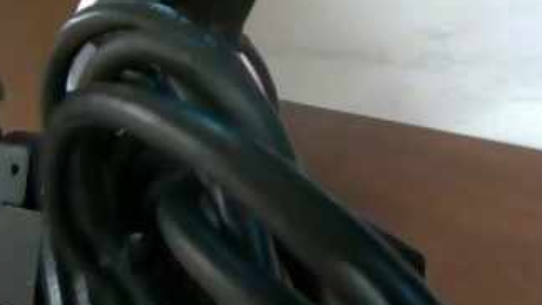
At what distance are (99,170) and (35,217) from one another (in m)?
0.04

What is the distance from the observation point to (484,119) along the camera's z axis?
0.75 metres

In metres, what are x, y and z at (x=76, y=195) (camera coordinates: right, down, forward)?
(-0.044, 0.009, 0.123)

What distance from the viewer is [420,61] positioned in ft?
2.50

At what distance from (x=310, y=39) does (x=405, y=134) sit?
0.23m

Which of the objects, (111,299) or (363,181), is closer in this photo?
(111,299)

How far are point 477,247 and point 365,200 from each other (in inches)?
7.42

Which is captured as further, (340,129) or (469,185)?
(340,129)

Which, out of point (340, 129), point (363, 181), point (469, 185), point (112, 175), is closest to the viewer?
point (112, 175)

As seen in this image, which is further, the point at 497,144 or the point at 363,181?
the point at 363,181

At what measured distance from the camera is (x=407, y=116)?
86.8cm

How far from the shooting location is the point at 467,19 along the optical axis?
0.66 metres

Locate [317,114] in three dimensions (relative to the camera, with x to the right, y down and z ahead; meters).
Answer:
(0.088, -0.073, 1.035)

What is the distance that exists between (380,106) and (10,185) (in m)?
0.80

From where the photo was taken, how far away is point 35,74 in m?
0.91

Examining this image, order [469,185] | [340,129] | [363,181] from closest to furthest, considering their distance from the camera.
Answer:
[469,185] < [363,181] < [340,129]

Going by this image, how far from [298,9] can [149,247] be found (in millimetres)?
815

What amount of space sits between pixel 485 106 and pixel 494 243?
20.3cm

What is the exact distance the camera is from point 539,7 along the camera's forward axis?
1.888 ft

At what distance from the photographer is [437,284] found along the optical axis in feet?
2.01

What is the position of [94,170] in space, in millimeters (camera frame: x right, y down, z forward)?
(-38, 4, 120)

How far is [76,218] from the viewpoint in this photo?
128 millimetres

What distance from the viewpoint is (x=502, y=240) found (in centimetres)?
61.8
